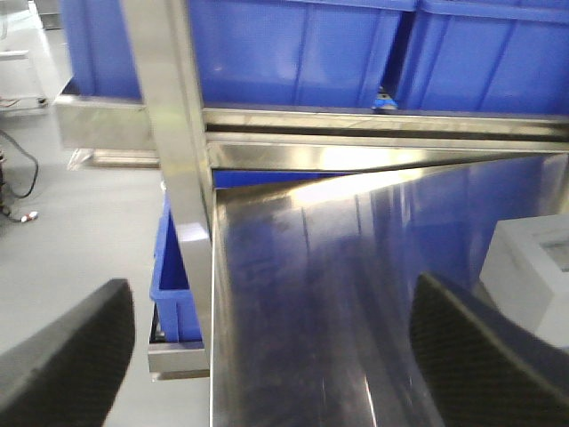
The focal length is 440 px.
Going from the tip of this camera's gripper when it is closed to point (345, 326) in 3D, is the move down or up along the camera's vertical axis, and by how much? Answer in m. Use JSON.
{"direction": "down", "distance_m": 0.098}

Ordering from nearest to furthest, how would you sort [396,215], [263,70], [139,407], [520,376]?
[520,376] < [396,215] < [263,70] < [139,407]

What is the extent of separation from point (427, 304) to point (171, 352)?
871 mm

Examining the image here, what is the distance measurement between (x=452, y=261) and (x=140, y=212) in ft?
5.10

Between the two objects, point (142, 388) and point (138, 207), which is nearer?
point (142, 388)

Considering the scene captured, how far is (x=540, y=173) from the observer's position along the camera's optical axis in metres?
0.63

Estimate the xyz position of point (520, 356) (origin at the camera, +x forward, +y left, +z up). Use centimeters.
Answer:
(7.9, -4.4, -2.9)

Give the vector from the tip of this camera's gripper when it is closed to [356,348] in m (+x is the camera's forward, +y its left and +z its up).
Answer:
(0.287, -0.074, -0.112)

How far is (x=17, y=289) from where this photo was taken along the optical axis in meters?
1.53

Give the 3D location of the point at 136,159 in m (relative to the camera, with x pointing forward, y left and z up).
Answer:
(0.628, 0.200, 0.050)

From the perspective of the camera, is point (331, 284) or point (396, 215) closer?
point (331, 284)

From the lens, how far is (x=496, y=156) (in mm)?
663

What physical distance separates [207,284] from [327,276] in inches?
11.72

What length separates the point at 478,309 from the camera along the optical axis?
9.8 cm

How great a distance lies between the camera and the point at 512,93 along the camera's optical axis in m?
0.68

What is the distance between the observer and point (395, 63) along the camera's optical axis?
0.72 meters

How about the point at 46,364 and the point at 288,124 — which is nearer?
the point at 46,364

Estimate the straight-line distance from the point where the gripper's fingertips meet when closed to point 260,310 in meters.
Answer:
0.34

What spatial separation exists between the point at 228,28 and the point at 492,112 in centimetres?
43.0

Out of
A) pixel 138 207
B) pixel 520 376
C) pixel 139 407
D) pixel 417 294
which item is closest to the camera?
pixel 520 376

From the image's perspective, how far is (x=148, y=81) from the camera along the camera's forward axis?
0.53 metres

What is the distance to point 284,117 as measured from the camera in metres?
0.61

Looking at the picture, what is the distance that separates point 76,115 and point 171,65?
0.15 m

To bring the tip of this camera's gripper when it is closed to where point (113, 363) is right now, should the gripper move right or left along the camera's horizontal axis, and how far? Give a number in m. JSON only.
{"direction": "left", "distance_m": 0.039}

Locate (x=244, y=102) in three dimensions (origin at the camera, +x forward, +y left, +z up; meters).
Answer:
(0.653, 0.047, 0.136)

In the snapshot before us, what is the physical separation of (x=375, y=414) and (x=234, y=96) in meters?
0.45

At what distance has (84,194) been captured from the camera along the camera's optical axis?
1.96 m
